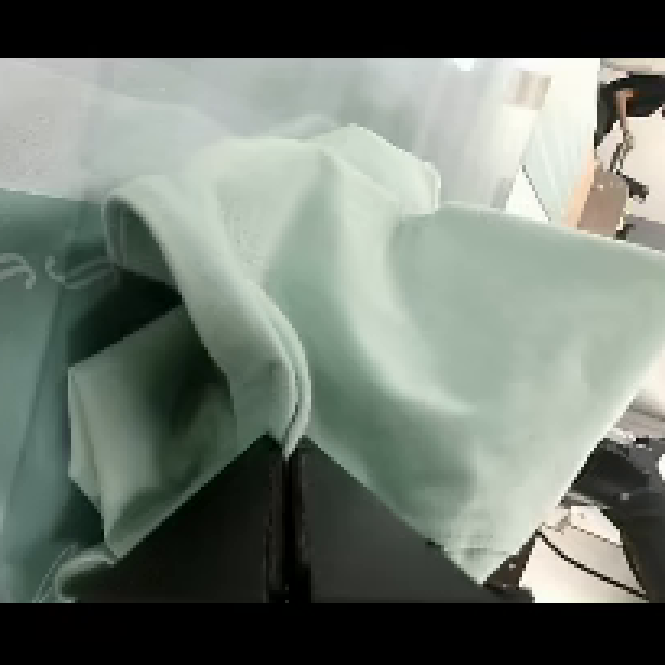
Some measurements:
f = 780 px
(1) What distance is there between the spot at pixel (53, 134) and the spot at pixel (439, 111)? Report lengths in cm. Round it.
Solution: Close to 32 centimeters.
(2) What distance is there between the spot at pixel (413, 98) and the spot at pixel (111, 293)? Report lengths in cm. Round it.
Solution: Close to 24 centimeters.
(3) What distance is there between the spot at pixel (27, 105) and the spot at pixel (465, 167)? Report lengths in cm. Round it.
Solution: Close to 44 centimeters.
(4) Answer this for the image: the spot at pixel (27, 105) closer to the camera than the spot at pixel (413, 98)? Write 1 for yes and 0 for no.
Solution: 1
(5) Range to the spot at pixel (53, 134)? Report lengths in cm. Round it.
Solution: About 18 centimeters from the camera.
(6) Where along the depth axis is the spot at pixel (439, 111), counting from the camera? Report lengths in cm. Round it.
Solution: 46 centimeters or so.
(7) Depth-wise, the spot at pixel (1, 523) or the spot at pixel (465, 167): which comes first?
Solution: The spot at pixel (1, 523) is closest.
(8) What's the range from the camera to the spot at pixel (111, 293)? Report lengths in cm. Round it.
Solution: Depth: 22 centimeters.
